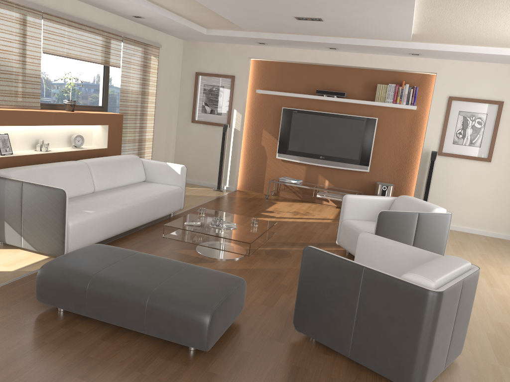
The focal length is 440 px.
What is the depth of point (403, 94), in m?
6.904
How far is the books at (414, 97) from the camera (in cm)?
687.0
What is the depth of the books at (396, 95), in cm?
694.5
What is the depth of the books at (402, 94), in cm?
691.5
